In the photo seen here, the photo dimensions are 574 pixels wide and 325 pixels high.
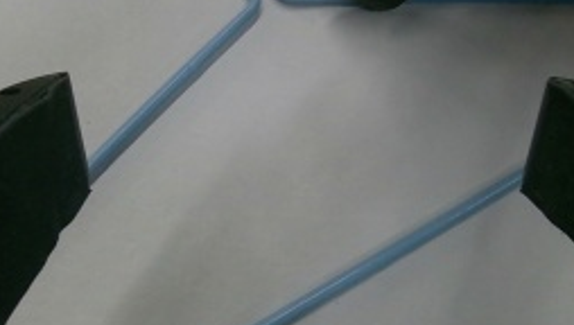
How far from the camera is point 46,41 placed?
167 millimetres

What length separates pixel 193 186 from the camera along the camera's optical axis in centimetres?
15.3

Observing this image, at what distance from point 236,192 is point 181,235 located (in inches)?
0.83

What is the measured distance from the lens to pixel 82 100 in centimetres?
16.0

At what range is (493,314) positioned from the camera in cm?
15.0

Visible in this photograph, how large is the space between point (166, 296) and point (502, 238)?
0.350 ft

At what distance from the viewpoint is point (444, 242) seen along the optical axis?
0.514ft

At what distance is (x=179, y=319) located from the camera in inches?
5.43

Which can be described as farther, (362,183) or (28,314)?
(362,183)

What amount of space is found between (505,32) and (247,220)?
0.13 metres

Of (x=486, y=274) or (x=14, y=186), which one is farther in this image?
(x=486, y=274)

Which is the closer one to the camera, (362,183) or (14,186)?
(14,186)

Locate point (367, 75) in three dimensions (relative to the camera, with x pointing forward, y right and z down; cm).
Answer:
(17.8, 2.9, -3.2)

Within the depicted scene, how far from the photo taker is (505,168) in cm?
17.0

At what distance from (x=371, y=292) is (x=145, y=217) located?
0.07m

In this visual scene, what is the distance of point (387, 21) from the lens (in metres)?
0.19

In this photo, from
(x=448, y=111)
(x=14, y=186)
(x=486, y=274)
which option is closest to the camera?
(x=14, y=186)

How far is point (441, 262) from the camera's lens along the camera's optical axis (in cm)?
15.4

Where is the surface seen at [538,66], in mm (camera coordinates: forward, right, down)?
(189, 97, -37)

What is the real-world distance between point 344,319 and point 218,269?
0.129 feet

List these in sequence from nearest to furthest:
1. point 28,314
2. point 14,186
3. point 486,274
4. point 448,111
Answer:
point 14,186
point 28,314
point 486,274
point 448,111

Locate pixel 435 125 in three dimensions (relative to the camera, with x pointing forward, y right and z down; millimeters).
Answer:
(173, 52, -13)

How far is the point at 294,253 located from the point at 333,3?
98 millimetres
